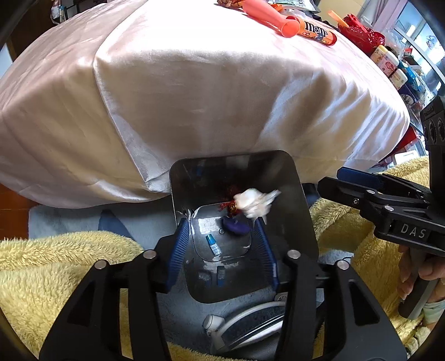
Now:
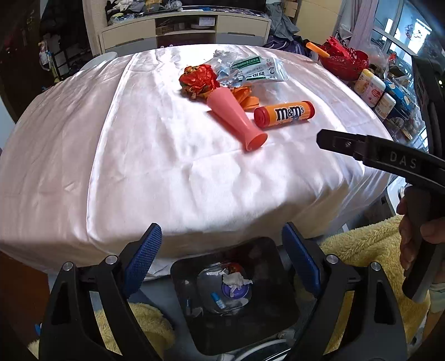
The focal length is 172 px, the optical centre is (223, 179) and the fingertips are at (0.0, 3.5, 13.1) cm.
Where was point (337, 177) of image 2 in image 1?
[362, 85]
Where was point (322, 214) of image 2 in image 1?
[342, 137]
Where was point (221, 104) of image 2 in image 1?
[258, 3]
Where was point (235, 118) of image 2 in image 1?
[270, 12]
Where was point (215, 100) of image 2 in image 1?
[250, 3]
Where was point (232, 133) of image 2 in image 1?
[265, 25]
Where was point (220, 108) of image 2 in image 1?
[256, 6]
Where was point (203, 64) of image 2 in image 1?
out of view
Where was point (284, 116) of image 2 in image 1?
[311, 29]
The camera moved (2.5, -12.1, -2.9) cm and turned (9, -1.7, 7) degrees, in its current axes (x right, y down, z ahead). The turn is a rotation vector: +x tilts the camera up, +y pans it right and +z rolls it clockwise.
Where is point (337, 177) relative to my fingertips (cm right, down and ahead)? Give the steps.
Match in image 1: (362, 85)
Lens distortion: too large to triangulate
Estimated depth ≈ 18.5 cm
Right of the camera ≈ 14.7 cm
Down from the camera ≈ -0.2 cm
Offset = (right, down, depth) − fingertips = (14.7, -0.2, 18.5) − (0.0, 3.5, 13.1) = (14.7, -3.7, 5.4) cm
Between the fingers? no
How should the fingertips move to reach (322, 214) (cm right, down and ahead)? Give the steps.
Match in image 1: (342, 137)
Lens distortion: too large to triangulate
Estimated depth ≈ 26.4 cm
Right of the camera ≈ 17.7 cm
Down from the camera ≈ 6.3 cm
Offset = (right, down, depth) − fingertips = (17.7, 6.3, 26.4) − (0.0, 3.5, 13.1) = (17.7, 2.8, 13.3) cm
Between the fingers? no
